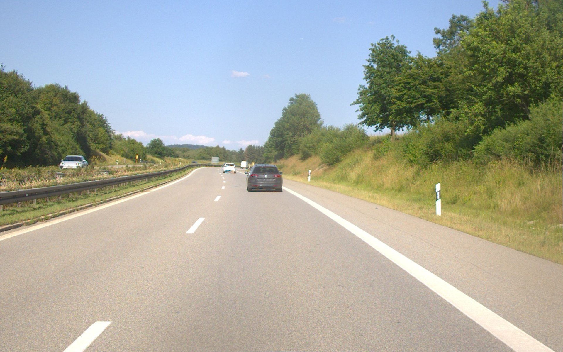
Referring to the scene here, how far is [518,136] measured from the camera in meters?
41.9

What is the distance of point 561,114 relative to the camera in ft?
116

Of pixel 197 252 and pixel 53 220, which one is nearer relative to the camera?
pixel 197 252

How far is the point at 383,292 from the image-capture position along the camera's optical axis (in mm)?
11666

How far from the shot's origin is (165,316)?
32.2 feet

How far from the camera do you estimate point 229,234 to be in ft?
67.6

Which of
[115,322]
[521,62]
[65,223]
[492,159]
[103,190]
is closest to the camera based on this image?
[115,322]

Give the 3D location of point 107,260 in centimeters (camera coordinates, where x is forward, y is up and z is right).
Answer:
(1518, -133, -260)

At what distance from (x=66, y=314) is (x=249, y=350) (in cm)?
255

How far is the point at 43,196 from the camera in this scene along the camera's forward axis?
27478 mm

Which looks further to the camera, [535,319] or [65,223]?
[65,223]

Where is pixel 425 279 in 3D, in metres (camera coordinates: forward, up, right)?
(12.88, -1.36, 1.86)

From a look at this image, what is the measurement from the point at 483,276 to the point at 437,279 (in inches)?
29.1

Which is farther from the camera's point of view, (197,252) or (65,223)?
(65,223)

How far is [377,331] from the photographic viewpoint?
8.99m

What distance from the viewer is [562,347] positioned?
825 centimetres

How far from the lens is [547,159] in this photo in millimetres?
36914

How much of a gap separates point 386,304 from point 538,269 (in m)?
4.27

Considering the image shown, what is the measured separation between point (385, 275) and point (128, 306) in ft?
13.7

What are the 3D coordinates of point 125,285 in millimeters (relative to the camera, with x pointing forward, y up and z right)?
(12277, -1371, -1887)

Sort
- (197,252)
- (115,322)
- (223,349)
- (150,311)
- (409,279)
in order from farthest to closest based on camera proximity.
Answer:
(197,252)
(409,279)
(150,311)
(115,322)
(223,349)

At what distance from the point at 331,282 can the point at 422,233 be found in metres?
8.65

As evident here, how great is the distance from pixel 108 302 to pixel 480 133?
38.3 meters
